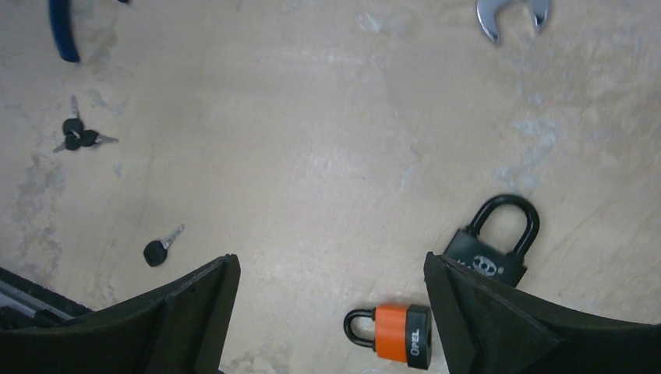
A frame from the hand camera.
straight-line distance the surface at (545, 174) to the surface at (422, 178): 8.8 centimeters
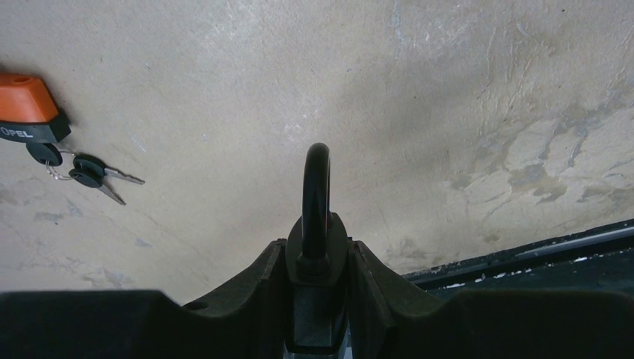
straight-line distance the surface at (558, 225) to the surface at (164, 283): 44.1 centimeters
